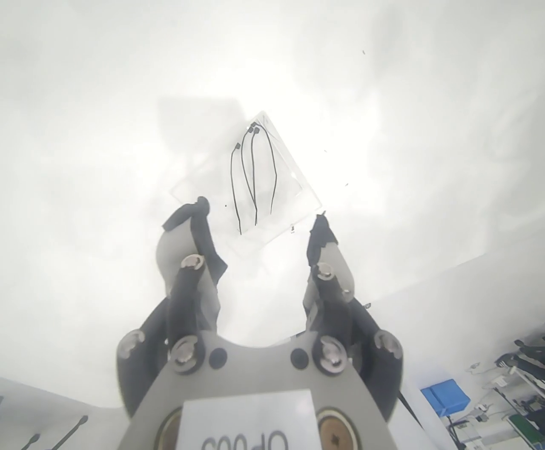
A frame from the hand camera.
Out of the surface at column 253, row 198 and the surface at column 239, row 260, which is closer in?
the surface at column 253, row 198

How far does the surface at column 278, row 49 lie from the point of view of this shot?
around 0.149m

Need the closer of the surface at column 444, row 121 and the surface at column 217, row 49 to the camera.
the surface at column 217, row 49

